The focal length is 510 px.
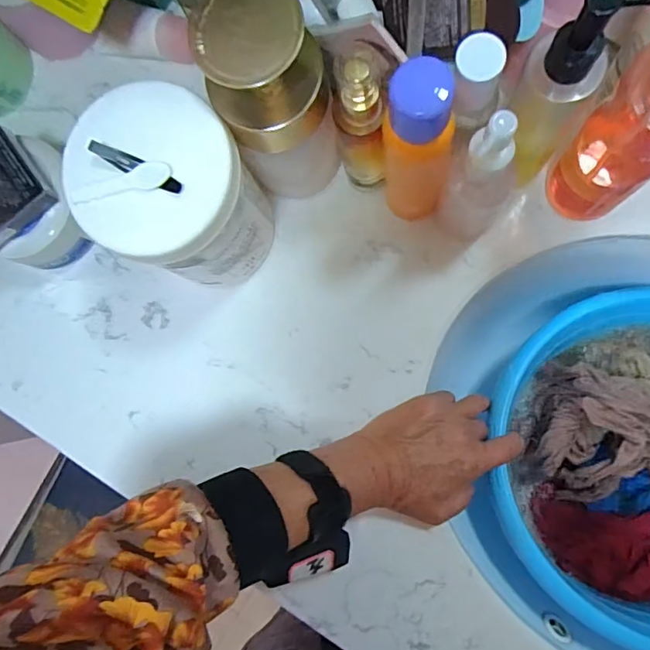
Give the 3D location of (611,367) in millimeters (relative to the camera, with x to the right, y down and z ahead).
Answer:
(291, 44, 512)

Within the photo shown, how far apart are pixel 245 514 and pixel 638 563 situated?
37.6 cm

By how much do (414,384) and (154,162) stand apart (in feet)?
0.855

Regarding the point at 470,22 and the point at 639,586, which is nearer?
the point at 470,22

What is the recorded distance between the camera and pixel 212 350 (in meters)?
0.460

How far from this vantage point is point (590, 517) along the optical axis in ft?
1.574

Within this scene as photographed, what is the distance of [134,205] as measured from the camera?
12.62 inches

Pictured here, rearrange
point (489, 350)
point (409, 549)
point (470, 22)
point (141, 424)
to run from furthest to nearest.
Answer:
point (489, 350), point (141, 424), point (409, 549), point (470, 22)

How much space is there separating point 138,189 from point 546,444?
0.409 meters

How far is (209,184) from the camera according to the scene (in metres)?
0.319

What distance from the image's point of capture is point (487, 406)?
0.450 meters

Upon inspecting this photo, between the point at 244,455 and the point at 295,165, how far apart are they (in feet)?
0.804

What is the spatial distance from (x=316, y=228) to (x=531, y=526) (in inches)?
14.32

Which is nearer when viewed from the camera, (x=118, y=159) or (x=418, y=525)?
(x=118, y=159)

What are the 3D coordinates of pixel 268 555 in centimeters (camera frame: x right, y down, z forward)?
(-3.7, 15.1, 32.4)

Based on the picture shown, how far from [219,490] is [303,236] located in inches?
8.88

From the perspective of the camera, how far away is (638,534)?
46.6cm

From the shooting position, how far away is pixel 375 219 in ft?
1.464

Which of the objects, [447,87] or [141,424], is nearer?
[447,87]

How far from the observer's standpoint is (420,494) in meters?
0.385

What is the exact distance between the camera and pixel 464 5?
328 millimetres

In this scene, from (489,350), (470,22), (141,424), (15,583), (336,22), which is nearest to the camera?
(15,583)

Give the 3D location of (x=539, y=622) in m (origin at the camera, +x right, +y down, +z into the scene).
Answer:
(0.191, 0.264, 0.431)
